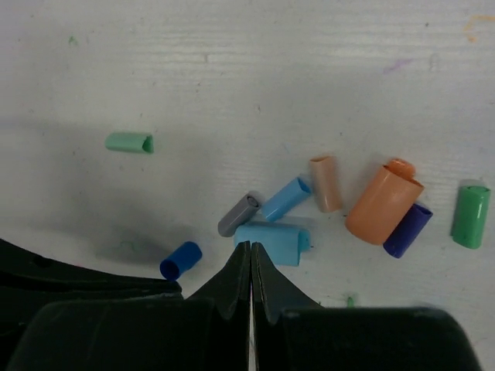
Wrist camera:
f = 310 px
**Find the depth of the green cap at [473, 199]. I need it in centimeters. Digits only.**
14.7

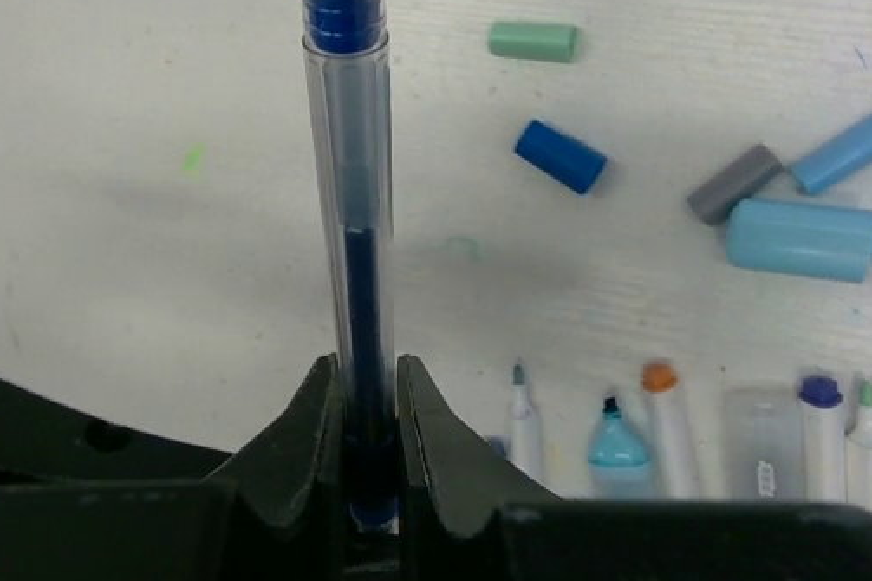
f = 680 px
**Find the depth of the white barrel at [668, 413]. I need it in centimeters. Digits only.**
24.7

